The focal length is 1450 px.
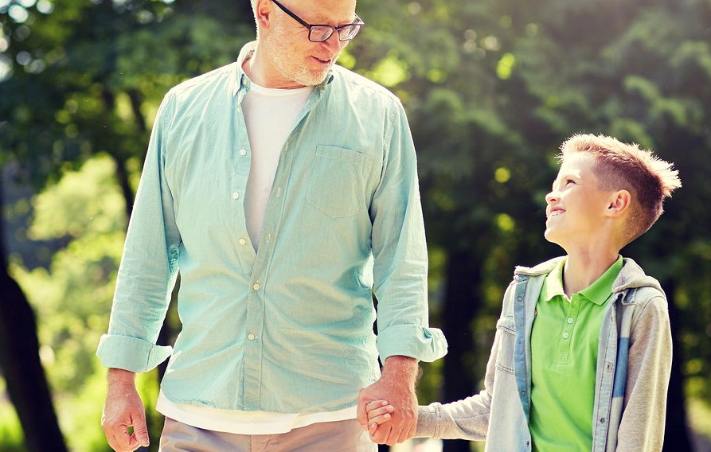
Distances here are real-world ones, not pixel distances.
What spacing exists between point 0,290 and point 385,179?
56.1ft

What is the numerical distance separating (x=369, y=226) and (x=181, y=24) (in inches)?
468

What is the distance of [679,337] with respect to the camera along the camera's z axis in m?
21.8

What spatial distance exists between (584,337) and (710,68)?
1199 cm

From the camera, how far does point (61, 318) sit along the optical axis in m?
37.8

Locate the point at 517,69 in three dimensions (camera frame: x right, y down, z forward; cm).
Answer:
(183, -177, 1635)

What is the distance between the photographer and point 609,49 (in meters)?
16.0

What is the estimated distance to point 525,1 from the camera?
1736cm

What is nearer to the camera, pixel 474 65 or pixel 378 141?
pixel 378 141

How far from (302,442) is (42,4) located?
16948 mm

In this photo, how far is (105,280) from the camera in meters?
36.2

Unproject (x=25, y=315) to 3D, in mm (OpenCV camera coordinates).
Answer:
(-4657, 1263, 20511)

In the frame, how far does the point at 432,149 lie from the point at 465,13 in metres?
1.81

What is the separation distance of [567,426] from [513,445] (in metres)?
0.15

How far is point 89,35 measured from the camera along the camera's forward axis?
660 inches

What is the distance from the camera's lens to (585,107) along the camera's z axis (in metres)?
15.6

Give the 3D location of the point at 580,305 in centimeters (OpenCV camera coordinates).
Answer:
(60, 21, 386)

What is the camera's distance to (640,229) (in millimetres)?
3960

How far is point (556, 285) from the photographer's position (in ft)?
13.0

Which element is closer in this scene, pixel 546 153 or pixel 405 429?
pixel 405 429

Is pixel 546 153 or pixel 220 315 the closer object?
pixel 220 315
